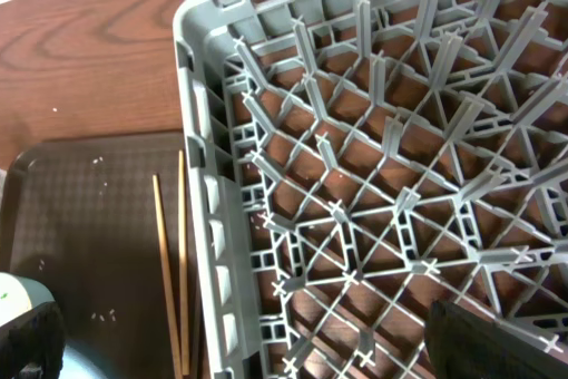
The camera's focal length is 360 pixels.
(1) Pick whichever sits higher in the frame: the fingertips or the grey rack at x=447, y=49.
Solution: The grey rack at x=447, y=49
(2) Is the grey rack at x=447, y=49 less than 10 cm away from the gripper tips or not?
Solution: No
